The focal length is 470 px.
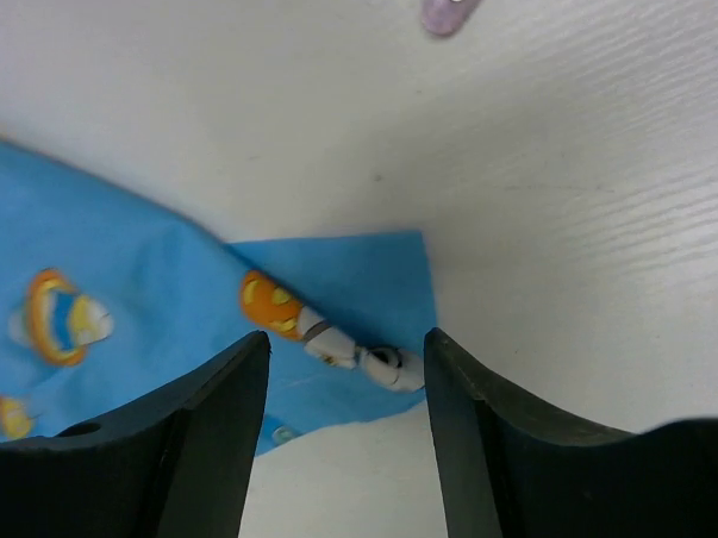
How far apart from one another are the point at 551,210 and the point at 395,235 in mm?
53

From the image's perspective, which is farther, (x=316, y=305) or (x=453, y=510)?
(x=316, y=305)

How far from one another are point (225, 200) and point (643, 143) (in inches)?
5.64

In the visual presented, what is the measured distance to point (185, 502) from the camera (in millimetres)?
78

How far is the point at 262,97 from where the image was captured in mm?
161

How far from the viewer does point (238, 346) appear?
4.98 inches

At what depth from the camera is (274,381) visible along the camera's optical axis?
0.213 meters

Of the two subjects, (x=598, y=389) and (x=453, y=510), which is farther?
(x=598, y=389)

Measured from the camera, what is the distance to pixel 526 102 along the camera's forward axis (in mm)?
142

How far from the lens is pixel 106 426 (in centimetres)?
7.5

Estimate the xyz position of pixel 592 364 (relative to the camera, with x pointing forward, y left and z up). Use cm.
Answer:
(17.6, -8.8, -3.6)

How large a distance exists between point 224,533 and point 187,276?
0.401 ft

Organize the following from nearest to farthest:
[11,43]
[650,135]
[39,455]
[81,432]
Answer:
[39,455] < [81,432] < [650,135] < [11,43]

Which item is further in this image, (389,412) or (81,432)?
(389,412)

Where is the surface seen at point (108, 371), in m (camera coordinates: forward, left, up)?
(0.237, 0.127, -0.052)

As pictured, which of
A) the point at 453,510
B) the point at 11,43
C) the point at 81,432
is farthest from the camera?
the point at 11,43

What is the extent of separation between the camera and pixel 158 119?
0.571 ft

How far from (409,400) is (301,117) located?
0.122 meters

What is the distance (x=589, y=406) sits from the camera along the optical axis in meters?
0.184

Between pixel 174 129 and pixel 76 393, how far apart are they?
16.2cm

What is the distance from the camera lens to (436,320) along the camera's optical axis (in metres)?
0.183

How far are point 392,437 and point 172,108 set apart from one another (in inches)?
6.54

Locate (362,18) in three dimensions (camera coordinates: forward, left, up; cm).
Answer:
(14.2, -0.1, 7.5)
